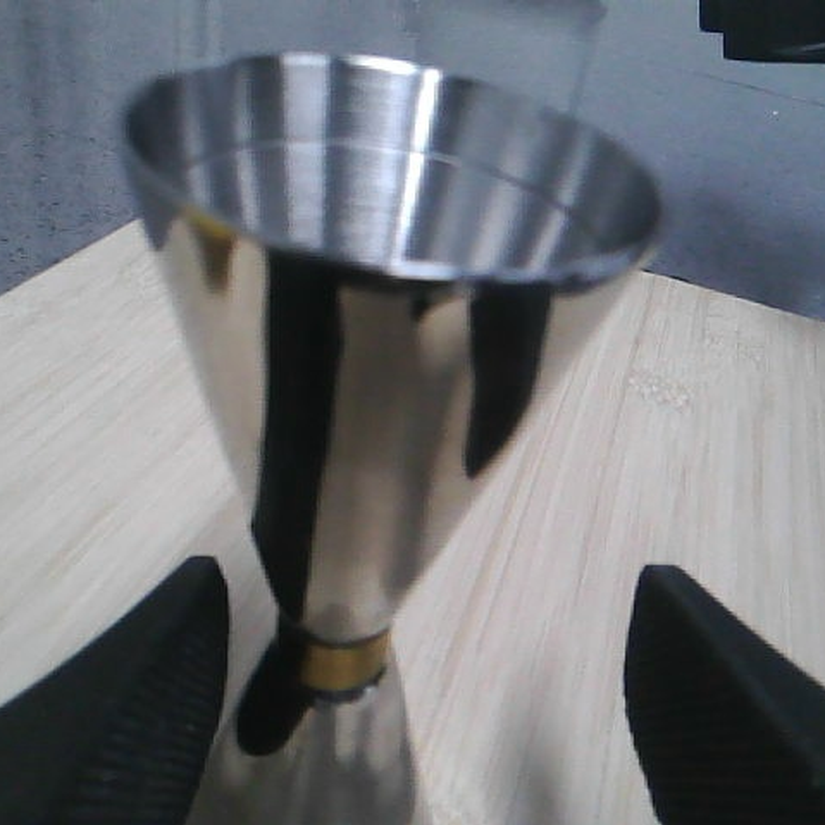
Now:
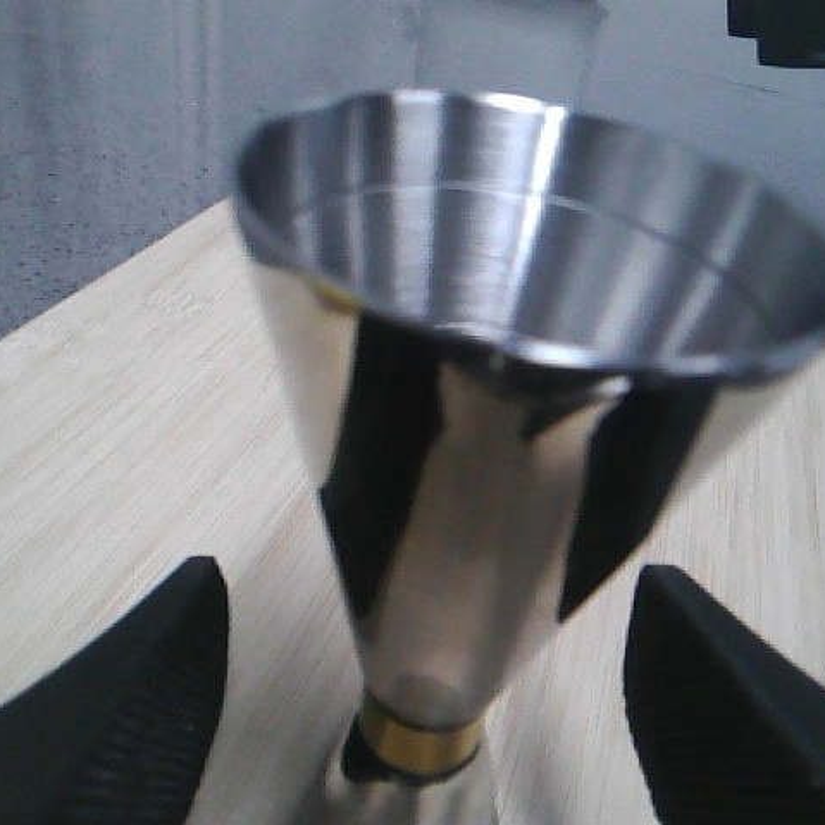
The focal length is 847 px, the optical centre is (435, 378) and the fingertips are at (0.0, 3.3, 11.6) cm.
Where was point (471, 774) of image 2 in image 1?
[383, 692]
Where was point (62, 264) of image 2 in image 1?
[45, 241]
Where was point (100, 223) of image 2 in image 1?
[84, 202]
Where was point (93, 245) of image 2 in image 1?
[76, 223]
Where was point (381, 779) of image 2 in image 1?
[303, 707]
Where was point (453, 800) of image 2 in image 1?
[366, 717]
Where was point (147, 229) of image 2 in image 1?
[129, 210]
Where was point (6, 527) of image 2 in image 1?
out of view
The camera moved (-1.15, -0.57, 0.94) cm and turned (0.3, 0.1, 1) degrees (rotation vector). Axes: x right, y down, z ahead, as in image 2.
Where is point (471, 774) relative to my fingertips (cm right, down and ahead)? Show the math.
Match in image 1: (383, 692)
Lens distortion: small
With the camera's turn undone = (383, 692) rotated by (-0.3, -0.1, -1) degrees = (387, 698)
Disparity in x = 387 - 471 = -84 px
Pixels from centre = 387 - 435 = -48 px
Depth = (focal length * move right - pixels from centre * move ahead) / disparity = (847 * (-1.15) - (-48) * 0.94) / (-84) = (-974.05 - (-45.12)) / (-84) = -928.93 / (-84) = 11.1 cm
Right of the camera = (x - centre x) * depth / focal length = (471 - 435) * 11.1 / 847 = 0.5 cm
Down from the camera = (y - centre y) * depth / focal length = (774 - 378) * 11.1 / 847 = 5.2 cm
Offset = (right, down, depth) - fingertips = (0.5, 5.2, 11.1) - (0.0, 3.3, 11.6) = (0.5, 1.9, -0.5) cm
Between the fingers? maybe
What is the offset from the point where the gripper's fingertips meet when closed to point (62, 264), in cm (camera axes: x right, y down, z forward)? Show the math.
Match in image 1: (45, 241)
Lens distortion: small
With the camera's turn undone = (45, 241) rotated by (-0.3, -0.1, -1) degrees = (41, 252)
Disparity in x = 41 - 62 = -21 px
Pixels from centre = 41 - 435 = -394 px
Depth = (focal length * move right - pixels from centre * move ahead) / disparity = (847 * (-1.15) - (-394) * 0.94) / (-21) = (-974.05 - (-370.36)) / (-21) = -603.69 / (-21) = 28.7 cm
Right of the camera: about -12.5 cm
Down from the camera: about -3.9 cm
Offset = (right, down, depth) - fingertips = (-12.5, -3.9, 28.7) - (0.0, 3.3, 11.6) = (-12.5, -7.2, 17.1) cm
Between the fingers? no
